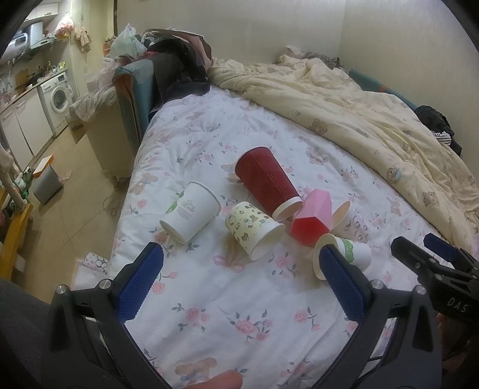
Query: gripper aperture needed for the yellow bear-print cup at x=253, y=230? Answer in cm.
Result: 5.6 cm
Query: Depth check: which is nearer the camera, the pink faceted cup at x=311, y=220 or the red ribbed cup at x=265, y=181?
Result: The pink faceted cup
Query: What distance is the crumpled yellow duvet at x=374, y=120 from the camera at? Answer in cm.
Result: 59.6 cm
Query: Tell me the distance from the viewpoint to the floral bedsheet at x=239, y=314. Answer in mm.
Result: 205 mm
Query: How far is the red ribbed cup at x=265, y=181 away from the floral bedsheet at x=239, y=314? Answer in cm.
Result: 21.5 cm
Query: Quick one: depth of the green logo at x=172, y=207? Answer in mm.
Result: 257 mm
